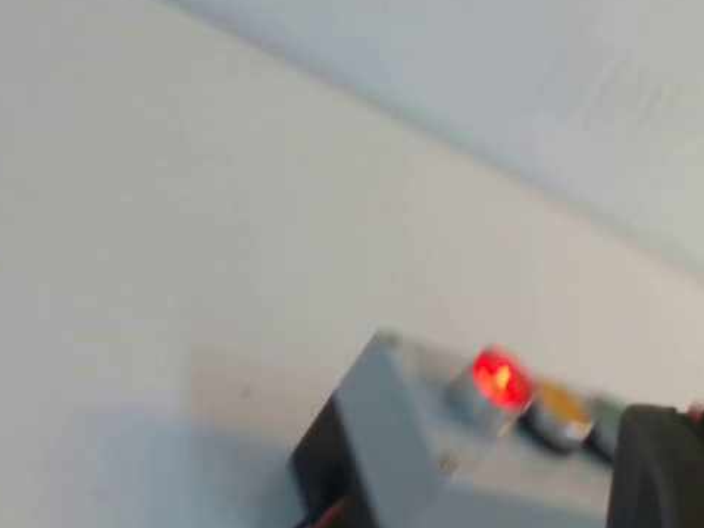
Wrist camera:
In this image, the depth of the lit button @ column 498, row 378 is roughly 31.5 centimeters.
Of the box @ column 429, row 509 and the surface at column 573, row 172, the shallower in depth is the box @ column 429, row 509.
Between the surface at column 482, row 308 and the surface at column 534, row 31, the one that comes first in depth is the surface at column 482, row 308.
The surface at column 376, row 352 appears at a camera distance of 33.5 centimeters.
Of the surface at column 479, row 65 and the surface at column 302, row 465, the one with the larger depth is the surface at column 479, row 65.
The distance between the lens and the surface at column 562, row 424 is 32.3 centimeters.
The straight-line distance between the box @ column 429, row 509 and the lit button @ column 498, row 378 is 5.3 centimeters.
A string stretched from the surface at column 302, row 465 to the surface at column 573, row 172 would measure 53.5 centimeters.
